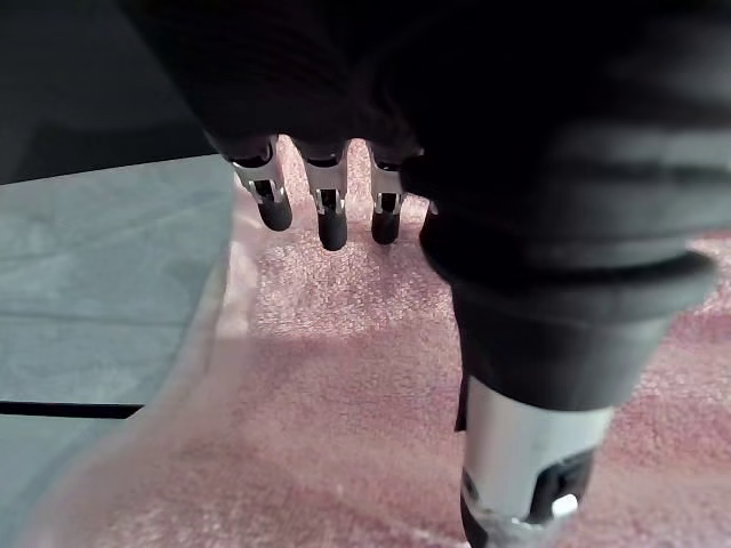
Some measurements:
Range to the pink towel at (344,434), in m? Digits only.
0.145
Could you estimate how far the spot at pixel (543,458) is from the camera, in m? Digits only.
0.075
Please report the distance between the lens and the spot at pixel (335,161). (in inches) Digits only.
5.2
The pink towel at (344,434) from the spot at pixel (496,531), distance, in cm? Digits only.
7.4
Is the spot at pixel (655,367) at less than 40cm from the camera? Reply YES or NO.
YES.
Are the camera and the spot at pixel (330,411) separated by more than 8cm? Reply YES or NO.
YES.
